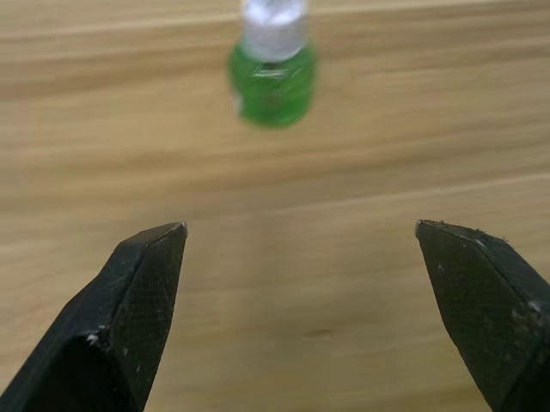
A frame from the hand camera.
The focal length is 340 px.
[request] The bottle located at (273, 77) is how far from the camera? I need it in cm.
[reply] 15.5 cm
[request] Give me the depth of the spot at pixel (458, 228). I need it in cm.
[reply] 8.6 cm
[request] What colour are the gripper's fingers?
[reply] Black, with pale scuffs
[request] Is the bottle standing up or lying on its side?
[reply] The bottle is standing upright.
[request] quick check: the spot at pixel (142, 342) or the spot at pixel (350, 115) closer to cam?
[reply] the spot at pixel (142, 342)
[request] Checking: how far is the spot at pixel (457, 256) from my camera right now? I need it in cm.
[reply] 7.9 cm
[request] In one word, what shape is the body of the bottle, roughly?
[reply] Cylindrical
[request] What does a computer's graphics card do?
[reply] It produces the images that are shown on the screen.
